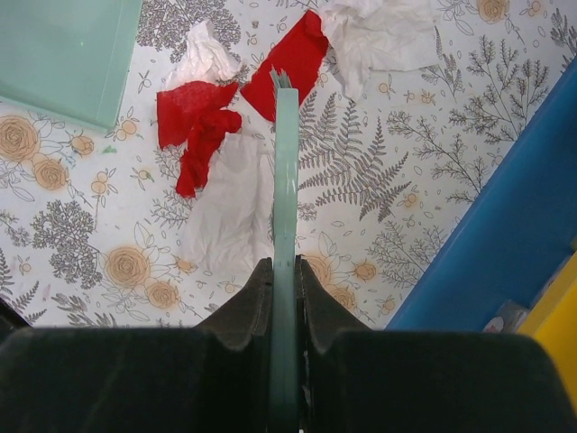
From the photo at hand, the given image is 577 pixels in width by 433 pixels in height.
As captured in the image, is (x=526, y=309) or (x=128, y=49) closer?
(x=128, y=49)

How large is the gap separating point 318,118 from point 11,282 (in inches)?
12.72

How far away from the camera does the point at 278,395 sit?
0.314ft

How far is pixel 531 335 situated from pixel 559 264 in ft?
0.604

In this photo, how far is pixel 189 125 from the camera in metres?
0.308

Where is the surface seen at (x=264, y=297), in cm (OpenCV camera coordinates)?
(-0.7, 2.1, 9.8)

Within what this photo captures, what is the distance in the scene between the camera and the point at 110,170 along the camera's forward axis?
317mm

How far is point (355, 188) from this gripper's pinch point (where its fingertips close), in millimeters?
204

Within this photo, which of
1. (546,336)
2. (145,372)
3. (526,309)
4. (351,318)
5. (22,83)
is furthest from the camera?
(526,309)

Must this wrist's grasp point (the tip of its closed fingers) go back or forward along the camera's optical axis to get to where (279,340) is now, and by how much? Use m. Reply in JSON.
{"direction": "back", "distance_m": 0.046}

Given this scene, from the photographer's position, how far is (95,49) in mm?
300

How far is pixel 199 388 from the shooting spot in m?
0.033

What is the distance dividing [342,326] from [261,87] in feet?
0.912

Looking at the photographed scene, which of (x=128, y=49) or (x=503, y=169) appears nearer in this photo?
(x=128, y=49)

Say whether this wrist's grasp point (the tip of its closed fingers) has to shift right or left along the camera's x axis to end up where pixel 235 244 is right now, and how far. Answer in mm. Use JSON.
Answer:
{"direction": "left", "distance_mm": 49}

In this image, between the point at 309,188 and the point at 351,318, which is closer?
the point at 351,318

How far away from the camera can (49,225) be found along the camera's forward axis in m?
0.320

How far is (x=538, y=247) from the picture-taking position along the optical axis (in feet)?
1.143

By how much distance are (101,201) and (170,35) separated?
6.26 inches

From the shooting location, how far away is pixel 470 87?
1.081ft

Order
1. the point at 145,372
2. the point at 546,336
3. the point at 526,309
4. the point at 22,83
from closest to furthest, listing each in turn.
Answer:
the point at 145,372 → the point at 546,336 → the point at 22,83 → the point at 526,309

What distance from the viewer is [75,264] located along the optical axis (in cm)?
32.7

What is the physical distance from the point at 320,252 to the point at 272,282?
0.234 m

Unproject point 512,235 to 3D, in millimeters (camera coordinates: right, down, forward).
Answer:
(221, 15, 346)

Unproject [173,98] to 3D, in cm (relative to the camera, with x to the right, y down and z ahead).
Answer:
(-9.5, -10.1, 29.2)

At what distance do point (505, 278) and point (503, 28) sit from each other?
0.779 feet

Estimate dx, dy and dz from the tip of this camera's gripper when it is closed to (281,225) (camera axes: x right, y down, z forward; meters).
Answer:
(-0.001, -0.017, -0.009)
